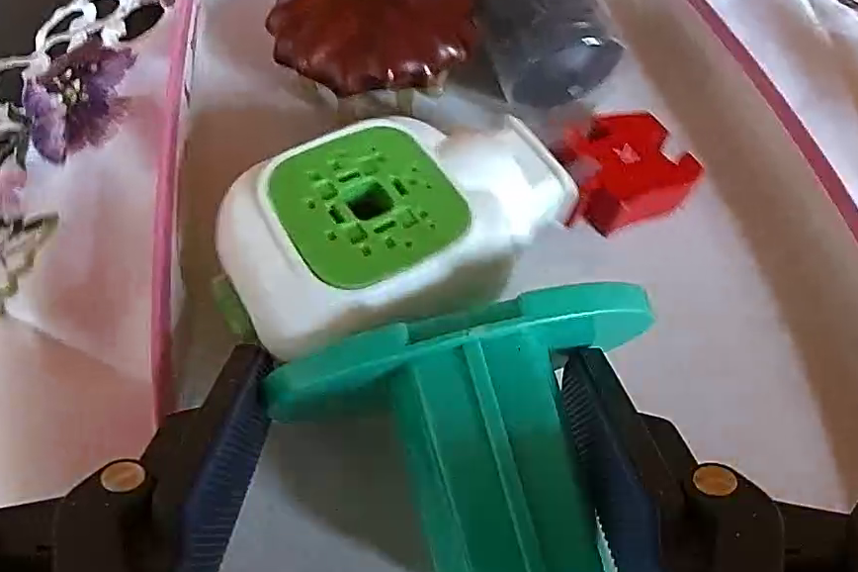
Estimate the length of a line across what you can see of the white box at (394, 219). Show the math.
Real size ≈ 7.7 cm
Endpoints: (224, 270), (564, 170)
Apparent size = √((564 − 224)² + (270 − 170)²) = 354 px
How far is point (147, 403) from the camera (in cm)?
12.8
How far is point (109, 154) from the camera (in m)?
0.174
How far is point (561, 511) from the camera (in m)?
0.089
